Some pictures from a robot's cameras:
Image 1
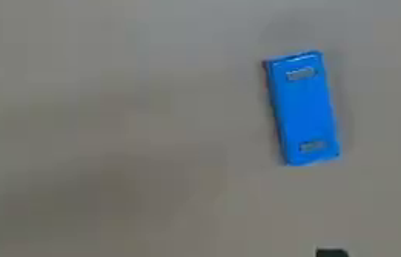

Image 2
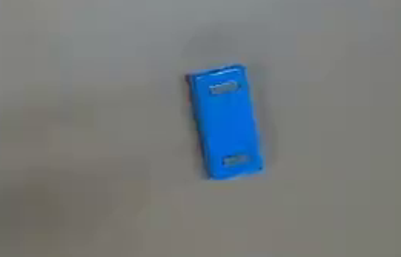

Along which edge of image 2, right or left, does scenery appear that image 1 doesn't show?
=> right
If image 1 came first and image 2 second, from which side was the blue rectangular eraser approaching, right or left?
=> right
